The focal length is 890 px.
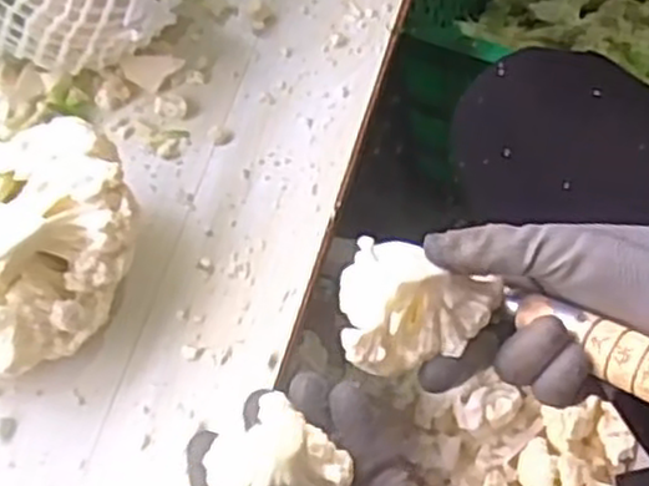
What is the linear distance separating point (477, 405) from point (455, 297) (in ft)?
0.578

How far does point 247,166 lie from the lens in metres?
0.536

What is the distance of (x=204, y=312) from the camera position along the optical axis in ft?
1.653

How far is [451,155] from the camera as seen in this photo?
520 mm

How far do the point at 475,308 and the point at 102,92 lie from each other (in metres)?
0.279

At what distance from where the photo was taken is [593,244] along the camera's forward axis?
15.24 inches

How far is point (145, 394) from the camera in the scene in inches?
19.35

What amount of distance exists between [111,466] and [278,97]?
232mm

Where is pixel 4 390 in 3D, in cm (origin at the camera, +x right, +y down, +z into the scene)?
(-17.0, 7.9, 50.3)

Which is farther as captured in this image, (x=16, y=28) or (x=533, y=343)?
(x=16, y=28)

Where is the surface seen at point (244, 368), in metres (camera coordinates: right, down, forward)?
(-0.042, 0.068, 0.490)

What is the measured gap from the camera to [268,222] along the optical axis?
20.59 inches

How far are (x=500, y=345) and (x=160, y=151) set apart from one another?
0.798 ft

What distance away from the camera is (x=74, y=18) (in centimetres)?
49.9

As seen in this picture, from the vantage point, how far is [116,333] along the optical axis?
505 millimetres

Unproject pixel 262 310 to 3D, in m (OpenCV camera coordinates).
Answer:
(-0.033, 0.038, 0.501)

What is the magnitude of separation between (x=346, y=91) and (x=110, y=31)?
14.0cm

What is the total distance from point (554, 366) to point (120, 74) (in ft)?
1.061

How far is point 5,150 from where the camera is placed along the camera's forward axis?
1.586 ft

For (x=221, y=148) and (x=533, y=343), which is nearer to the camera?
(x=533, y=343)
